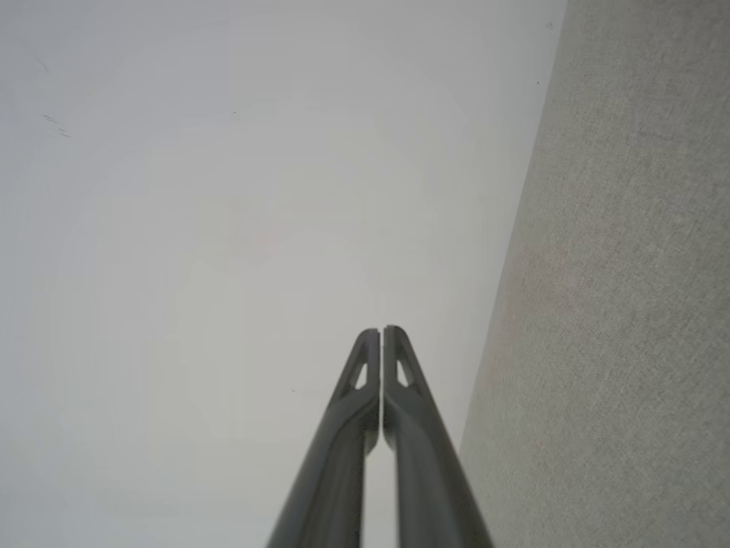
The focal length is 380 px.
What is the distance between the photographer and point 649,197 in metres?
0.190

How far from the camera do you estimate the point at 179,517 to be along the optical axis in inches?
36.43

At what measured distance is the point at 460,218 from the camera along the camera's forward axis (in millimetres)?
586

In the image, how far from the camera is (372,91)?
1.668 ft

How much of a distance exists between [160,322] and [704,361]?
27.91 inches

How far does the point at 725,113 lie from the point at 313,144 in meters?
0.461

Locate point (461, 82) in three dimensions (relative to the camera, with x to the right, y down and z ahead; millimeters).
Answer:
(130, -257, 500)

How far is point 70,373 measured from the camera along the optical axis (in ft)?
2.316

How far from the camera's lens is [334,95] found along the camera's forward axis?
20.01 inches

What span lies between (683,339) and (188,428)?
84.5 centimetres

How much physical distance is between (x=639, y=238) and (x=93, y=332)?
2.590 ft

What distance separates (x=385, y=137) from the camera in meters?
0.535

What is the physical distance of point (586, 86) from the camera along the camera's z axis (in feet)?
0.860

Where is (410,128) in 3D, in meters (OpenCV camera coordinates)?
(0.064, -0.205, 0.530)

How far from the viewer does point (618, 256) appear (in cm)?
21.2

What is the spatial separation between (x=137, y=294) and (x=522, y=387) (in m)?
0.600

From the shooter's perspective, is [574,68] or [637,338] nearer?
[637,338]

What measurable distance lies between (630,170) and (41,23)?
2.119 ft

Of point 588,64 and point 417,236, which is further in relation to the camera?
point 417,236

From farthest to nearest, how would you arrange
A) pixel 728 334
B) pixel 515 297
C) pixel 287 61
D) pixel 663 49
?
pixel 287 61, pixel 515 297, pixel 663 49, pixel 728 334

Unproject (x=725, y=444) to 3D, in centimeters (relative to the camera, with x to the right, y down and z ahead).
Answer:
(14.6, 6.9, 14.3)

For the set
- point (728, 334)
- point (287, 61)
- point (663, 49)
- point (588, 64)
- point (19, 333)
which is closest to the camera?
point (728, 334)

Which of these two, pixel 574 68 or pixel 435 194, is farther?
pixel 435 194
